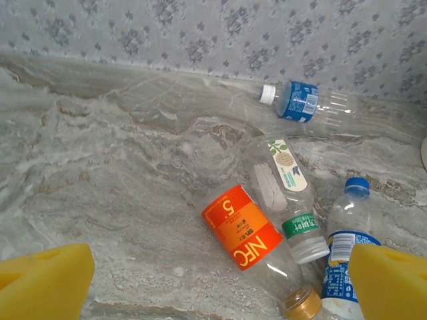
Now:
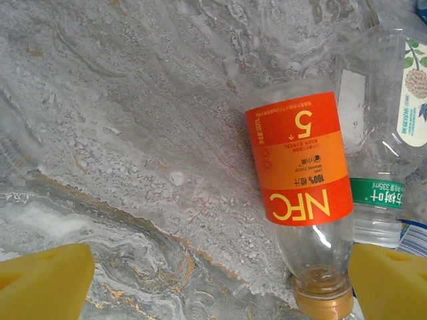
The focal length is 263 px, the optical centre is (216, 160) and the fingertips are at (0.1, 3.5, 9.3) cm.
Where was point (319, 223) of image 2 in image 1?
[264, 256]
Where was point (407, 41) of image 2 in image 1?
[267, 142]
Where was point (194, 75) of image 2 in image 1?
[167, 208]
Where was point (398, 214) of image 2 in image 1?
[319, 231]
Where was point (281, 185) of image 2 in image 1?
[234, 244]
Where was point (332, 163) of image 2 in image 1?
[254, 220]
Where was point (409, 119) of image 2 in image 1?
[289, 178]
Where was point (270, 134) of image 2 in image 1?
[215, 220]
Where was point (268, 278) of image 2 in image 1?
[267, 316]
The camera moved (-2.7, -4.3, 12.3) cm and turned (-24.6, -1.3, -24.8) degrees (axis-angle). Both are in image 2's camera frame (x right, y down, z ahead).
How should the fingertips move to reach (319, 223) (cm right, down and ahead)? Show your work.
Match in image 1: (264, 256)
Lens distortion: small
Corrected for the turn = (264, 256) rotated by (24.6, 1.3, 24.8) degrees = (248, 154)
Shift in x = 248 - 319 = -71 px
Pixels from centre = 248 - 216 = 32 px
Depth = (focal length * move right - pixels from centre * move ahead) / shift = (263 * (-2.7) - 32 * 12.3) / (-71) = (-710.1 - 393.6) / (-71) = -1103.7 / (-71) = 15.5 cm
Right of the camera = (x - centre x) * depth / focal length = (319 - 216) * 15.5 / 263 = 6.1 cm
Down from the camera = (y - centre y) * depth / focal length = (223 - 160) * 15.5 / 263 = 3.7 cm
From the fingertips = (right, down, depth) - fingertips = (6.1, 3.7, 15.5) - (0.1, 3.5, 9.3) = (6.0, 0.2, 6.2) cm
Between the fingers? no
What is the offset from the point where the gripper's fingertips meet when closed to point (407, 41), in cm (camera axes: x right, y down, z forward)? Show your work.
Match in image 1: (267, 142)
Lens distortion: small
Corrected for the turn = (267, 142) rotated by (24.6, 1.3, 24.8) degrees = (309, 50)
Shift in x = 309 - 407 = -98 px
Pixels from centre = 309 - 216 = 93 px
Depth = (focal length * move right - pixels from centre * move ahead) / shift = (263 * (-2.7) - 93 * 12.3) / (-98) = (-710.1 - 1143.9) / (-98) = -1854 / (-98) = 18.9 cm
Right of the camera ~ 13.9 cm
Down from the camera ~ -8.7 cm
From the fingertips = (right, down, depth) - fingertips = (13.9, -8.7, 18.9) - (0.1, 3.5, 9.3) = (13.8, -12.2, 9.6) cm
Between the fingers? no
